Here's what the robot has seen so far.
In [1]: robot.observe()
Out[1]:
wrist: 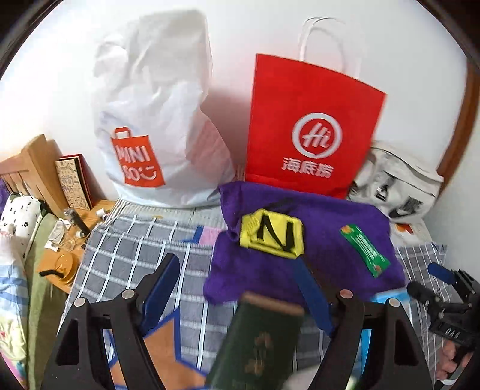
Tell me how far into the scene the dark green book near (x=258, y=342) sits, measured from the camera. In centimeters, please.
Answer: 15.2 cm
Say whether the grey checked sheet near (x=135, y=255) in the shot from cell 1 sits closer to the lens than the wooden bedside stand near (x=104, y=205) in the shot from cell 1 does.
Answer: Yes
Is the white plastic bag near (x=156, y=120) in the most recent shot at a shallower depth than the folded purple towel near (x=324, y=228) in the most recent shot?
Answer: Yes
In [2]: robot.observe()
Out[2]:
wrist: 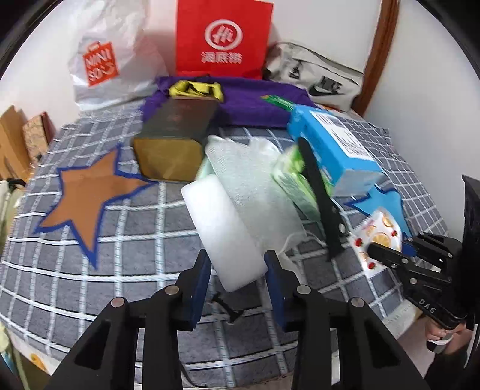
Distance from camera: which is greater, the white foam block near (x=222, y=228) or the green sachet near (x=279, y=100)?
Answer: The green sachet
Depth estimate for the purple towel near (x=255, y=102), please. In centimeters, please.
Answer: 36.5 cm
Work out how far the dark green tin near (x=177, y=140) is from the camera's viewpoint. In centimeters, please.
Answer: 16.0 cm
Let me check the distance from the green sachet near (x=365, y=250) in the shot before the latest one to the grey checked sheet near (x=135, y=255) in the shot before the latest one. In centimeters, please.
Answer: 42.0 cm
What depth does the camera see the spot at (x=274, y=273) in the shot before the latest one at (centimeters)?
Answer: 25.5 cm
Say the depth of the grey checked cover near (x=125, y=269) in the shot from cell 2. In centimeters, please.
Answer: 13.8 cm
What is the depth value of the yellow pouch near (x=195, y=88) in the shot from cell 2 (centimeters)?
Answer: 32.4 cm
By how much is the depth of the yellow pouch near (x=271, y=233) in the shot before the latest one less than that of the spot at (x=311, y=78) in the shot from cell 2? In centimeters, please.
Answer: 10.1 cm
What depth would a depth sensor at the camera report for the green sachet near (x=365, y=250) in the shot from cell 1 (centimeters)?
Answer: 29.1 cm
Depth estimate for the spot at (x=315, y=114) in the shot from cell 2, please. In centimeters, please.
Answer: 24.7 cm
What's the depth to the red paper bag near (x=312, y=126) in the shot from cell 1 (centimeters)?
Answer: 25.6 cm
